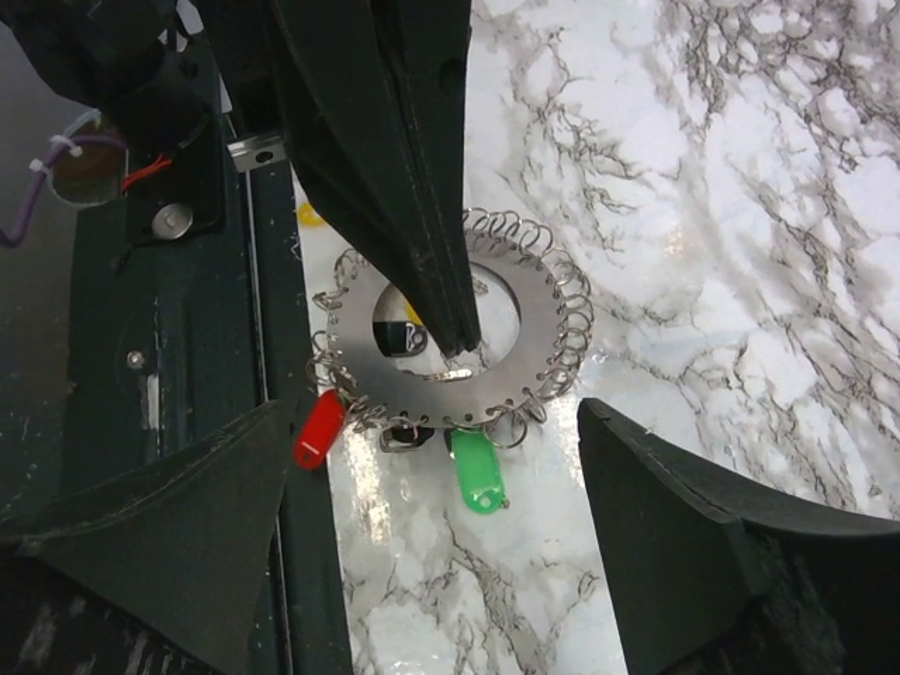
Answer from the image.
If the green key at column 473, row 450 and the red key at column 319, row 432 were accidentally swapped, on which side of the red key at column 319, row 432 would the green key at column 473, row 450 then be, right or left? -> left
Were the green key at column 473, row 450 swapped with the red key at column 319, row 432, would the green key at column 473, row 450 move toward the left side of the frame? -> yes
